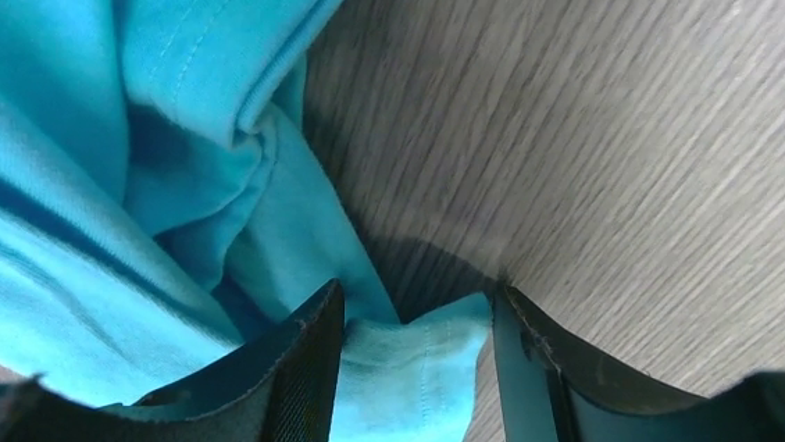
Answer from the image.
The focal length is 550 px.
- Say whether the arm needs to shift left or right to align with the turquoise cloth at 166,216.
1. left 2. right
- 1.
